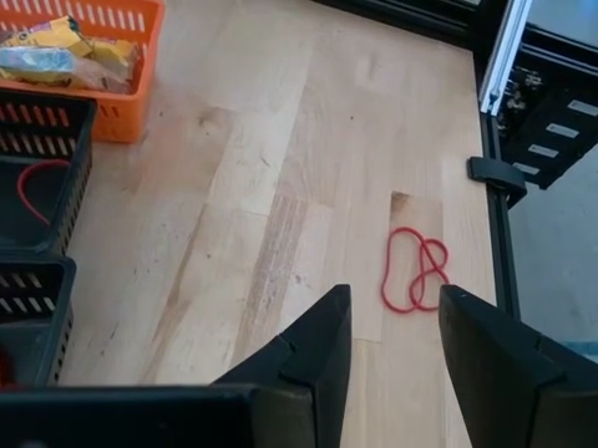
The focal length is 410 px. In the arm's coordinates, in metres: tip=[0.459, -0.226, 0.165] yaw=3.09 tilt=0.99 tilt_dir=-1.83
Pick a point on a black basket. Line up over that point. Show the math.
Black basket: pixel (20, 128)
Spot straight below the gripper: (293, 410)
Gap right in the picture ≈ -0.196 m
Gap up in the picture ≈ 0.151 m
Picture right, in the arm's axes = (cos(yaw), sin(yaw)) = (cos(3.09), sin(3.09)) = (-0.999, 0.052)
Picture up, in the arm's axes = (-sin(yaw), cos(yaw)) = (-0.052, -0.999)
Move = gap right × picture right + gap up × picture up = -0.196 × (-0.999, 0.052) + 0.151 × (-0.052, -0.999) = (0.188, -0.161) m
Target = tip + move = (0.459, -0.226) + (0.188, -0.161) = (0.647, -0.387) m
Length of the move = √(0.188² + (-0.161)²) = 0.248 m
Already lined up (within 0.02 m)? 0.248 ≥ 0.02, so no
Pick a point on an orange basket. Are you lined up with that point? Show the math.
Orange basket: pixel (113, 19)
Spot straight below the gripper: (293, 410)
Gap right in the picture ≈ -0.175 m
Gap up in the picture ≈ 0.265 m
Picture right, in the arm's axes = (cos(yaw), sin(yaw)) = (cos(3.09), sin(3.09)) = (-0.999, 0.052)
Picture up, in the arm's axes = (-sin(yaw), cos(yaw)) = (-0.052, -0.999)
Move = gap right × picture right + gap up × picture up = -0.175 × (-0.999, 0.052) + 0.265 × (-0.052, -0.999) = (0.161, -0.274) m
Target = tip + move = (0.459, -0.226) + (0.161, -0.274) = (0.620, -0.500) m
Length of the move = √(0.161² + (-0.274)²) = 0.318 m
Lined up (within 0.02 m)? 0.318 ≥ 0.02, so no
